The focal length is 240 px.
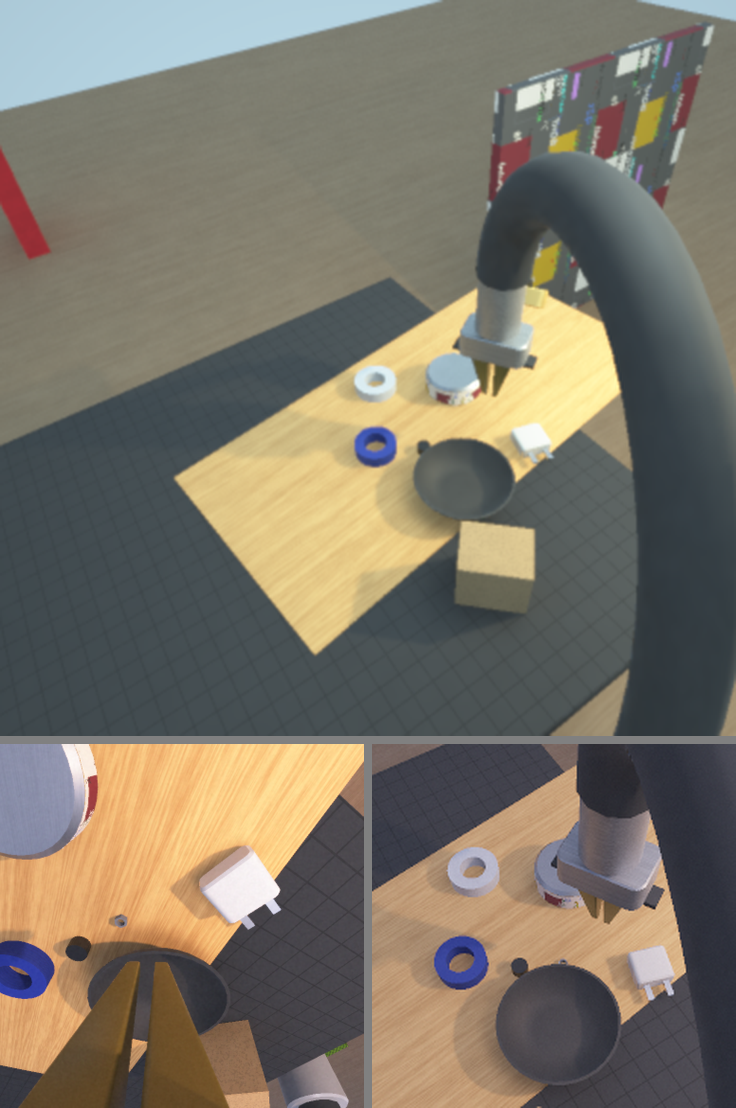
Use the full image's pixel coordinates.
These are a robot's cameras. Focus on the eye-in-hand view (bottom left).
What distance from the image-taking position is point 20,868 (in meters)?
0.174

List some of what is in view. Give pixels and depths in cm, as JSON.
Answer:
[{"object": "box", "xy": [237, 1064], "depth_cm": 25.3}, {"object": "plug", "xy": [240, 886], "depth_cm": 16.6}, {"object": "nut", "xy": [120, 923], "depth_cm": 20.3}, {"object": "cap", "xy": [78, 949], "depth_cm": 20.3}, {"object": "can", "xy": [13, 793], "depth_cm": 11.6}, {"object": "bowl", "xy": [189, 978], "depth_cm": 24.1}]

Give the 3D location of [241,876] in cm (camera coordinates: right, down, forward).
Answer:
(3.8, -3.2, 16.2)

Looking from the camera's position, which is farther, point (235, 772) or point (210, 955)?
point (210, 955)

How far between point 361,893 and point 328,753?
10.7 centimetres

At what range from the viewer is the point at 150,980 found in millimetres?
241

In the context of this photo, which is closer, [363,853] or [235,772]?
[235,772]

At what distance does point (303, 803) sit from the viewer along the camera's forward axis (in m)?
0.158

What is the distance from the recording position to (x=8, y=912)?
0.638 ft

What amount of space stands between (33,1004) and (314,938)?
0.298 m

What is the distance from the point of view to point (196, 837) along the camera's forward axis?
6.57 inches

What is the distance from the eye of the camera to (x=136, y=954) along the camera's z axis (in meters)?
0.183

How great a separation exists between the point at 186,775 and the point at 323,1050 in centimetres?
36.8

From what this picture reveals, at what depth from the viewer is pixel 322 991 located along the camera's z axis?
266 mm

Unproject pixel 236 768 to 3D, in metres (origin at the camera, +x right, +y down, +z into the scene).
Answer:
(0.032, -0.092, 0.145)

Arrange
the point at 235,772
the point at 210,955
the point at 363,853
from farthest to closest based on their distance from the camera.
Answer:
the point at 210,955 → the point at 363,853 → the point at 235,772

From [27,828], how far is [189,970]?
0.557 feet

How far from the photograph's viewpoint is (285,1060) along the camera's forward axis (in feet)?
1.144
